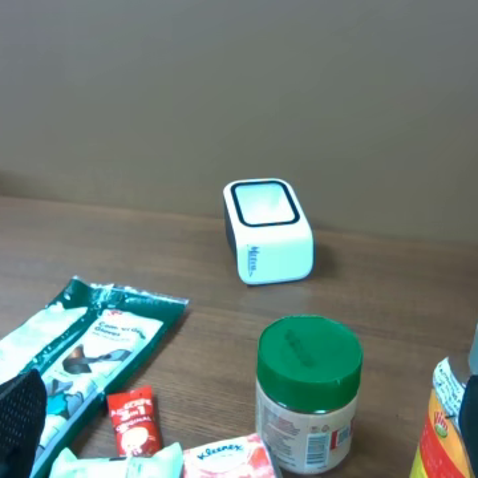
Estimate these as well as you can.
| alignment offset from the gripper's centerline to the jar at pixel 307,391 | right by 0.03 m, down by 0.11 m |
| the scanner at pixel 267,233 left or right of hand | right |
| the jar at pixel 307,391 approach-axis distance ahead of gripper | 0.12 m |
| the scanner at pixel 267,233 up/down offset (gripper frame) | down by 0.13 m |
